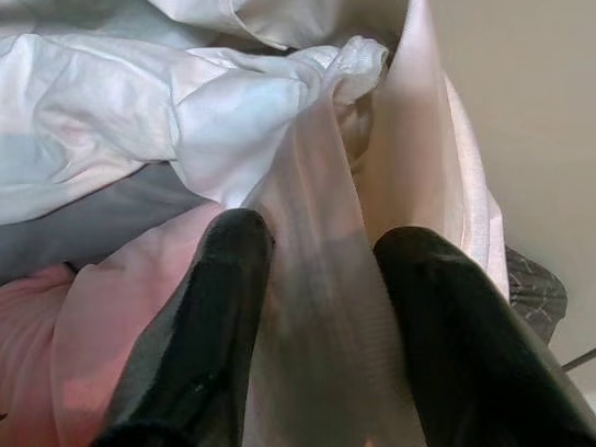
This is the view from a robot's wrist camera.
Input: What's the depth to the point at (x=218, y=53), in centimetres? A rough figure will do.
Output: Approximately 24 cm.
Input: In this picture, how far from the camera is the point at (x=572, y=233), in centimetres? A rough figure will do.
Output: Approximately 38 cm.
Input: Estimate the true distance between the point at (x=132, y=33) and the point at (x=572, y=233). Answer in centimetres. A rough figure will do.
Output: Approximately 39 cm.
